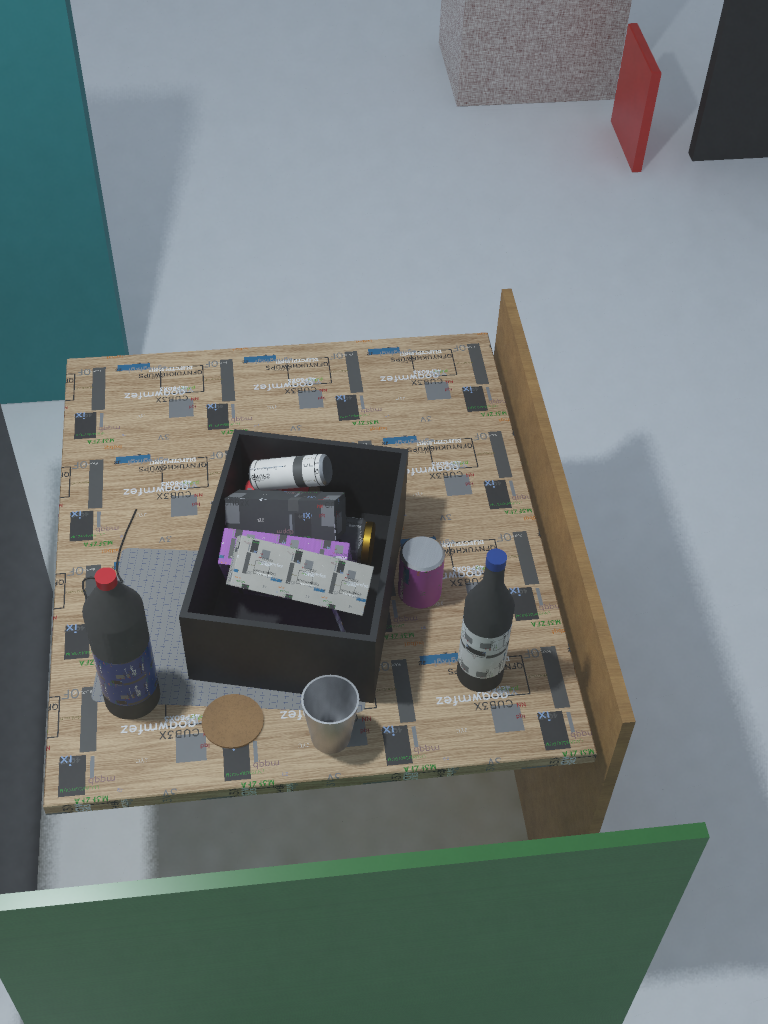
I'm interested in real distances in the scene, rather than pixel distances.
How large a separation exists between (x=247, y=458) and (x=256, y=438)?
0.056 meters

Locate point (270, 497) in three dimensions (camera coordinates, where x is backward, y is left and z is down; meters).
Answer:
(-2.127, 0.186, -0.024)

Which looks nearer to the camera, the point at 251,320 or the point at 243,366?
the point at 243,366

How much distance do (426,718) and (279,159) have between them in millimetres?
2757

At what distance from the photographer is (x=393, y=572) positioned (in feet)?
7.150

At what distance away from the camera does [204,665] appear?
6.710 feet

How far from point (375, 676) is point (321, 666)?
89 millimetres

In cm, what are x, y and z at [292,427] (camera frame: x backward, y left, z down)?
(-245.5, 17.3, -16.0)

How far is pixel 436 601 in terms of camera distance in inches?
86.09

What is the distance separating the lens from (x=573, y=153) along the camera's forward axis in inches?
172.70

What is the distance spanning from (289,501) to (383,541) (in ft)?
0.785

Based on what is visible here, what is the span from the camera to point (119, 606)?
184.5 cm

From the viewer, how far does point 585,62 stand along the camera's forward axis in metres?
4.480

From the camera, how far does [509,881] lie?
157.2 centimetres

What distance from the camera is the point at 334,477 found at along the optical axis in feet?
7.400

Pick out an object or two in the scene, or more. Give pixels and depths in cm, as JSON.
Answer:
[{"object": "box", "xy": [299, 575], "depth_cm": 194.3}, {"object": "bottle", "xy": [486, 628], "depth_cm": 194.8}]

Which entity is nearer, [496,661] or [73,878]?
[496,661]
